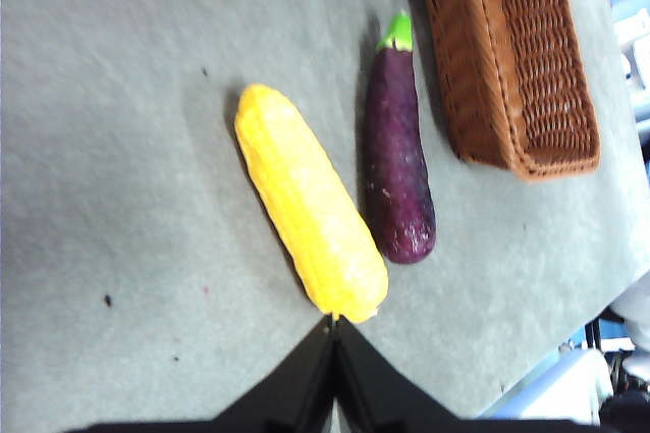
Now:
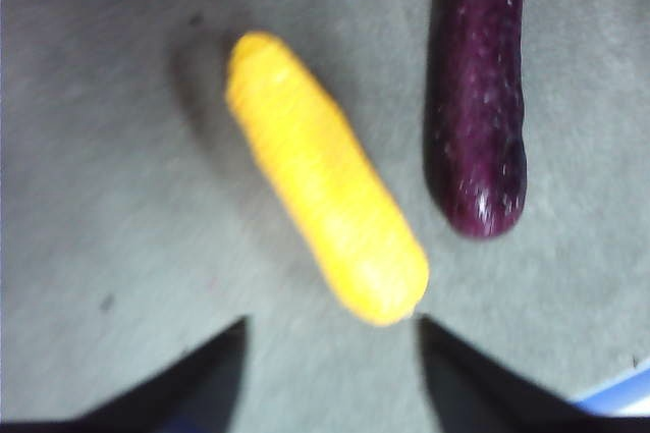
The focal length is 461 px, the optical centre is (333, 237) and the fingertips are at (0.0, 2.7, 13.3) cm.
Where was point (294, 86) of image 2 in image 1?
[297, 120]
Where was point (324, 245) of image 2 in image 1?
[319, 245]
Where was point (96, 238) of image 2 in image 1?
[104, 235]
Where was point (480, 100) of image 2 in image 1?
[403, 160]
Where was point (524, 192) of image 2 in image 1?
[434, 228]
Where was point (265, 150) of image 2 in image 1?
[274, 165]
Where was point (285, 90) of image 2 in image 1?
[291, 122]
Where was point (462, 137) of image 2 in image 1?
[395, 182]
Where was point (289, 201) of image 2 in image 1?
[286, 211]
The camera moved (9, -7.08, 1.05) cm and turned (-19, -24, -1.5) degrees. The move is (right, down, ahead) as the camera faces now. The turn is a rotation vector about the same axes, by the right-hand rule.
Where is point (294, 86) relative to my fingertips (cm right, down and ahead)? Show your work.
Match in image 1: (297, 120)
Lens distortion: small
Corrected for the turn = (297, 120) rotated by (19, 24, 1.5) degrees = (516, -81)
Parallax in x = 516 - 294 = 222 px
Pixels from centre = 516 - 333 = 183 px
Depth = (focal length * move right - pixels from centre * move ahead) / parallax = (461 * 9 - 183 * 1.05) / 222 = (4149 - 192.15) / 222 = 3956.85 / 222 = 17.8 cm
Right of the camera = (x - centre x) * depth / focal length = (294 - 333) * 17.8 / 461 = -1.5 cm
Down from the camera = (y - centre y) * depth / focal length = (86 - 237) * 17.8 / 461 = -5.8 cm
From the fingertips = (right, down, depth) - fingertips = (-1.5, -5.8, 17.8) - (0.0, 2.7, 13.3) = (-1.5, -8.5, 4.5) cm
If I closed now, would that point be between the fingertips? no
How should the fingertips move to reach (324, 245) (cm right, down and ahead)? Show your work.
Match in image 1: (319, 245)
Lens distortion: small
Corrected for the turn = (319, 245) rotated by (19, 24, 1.5) degrees = (531, 81)
Parallax in x = 531 - 324 = 207 px
Pixels from centre = 531 - 333 = 198 px
Depth = (focal length * move right - pixels from centre * move ahead) / parallax = (461 * 9 - 198 * 1.05) / 207 = (4149 - 207.9) / 207 = 3941.1 / 207 = 19.0 cm
Right of the camera = (x - centre x) * depth / focal length = (324 - 333) * 19.0 / 461 = -0.4 cm
Down from the camera = (y - centre y) * depth / focal length = (245 - 237) * 19.0 / 461 = 0.3 cm
From the fingertips = (right, down, depth) - fingertips = (-0.4, 0.3, 19.0) - (0.0, 2.7, 13.3) = (-0.4, -2.4, 5.7) cm
If I closed now, would that point be between the fingertips? no
